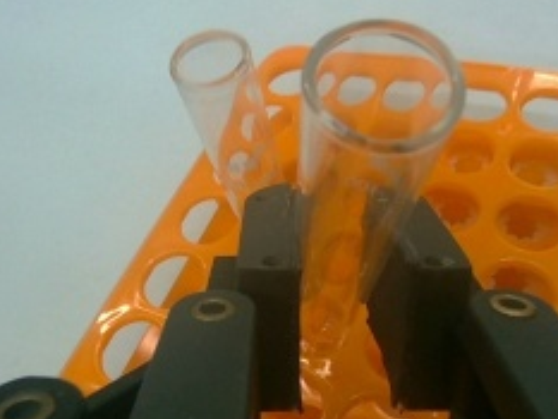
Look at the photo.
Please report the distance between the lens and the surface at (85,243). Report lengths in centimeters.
23.2 centimeters

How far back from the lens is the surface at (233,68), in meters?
0.099 meters

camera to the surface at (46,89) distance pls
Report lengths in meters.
0.312 meters

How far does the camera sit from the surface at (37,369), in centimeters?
19.7 centimeters

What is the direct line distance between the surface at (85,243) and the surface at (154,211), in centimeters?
3.3 centimeters

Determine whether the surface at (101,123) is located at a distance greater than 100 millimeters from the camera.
yes

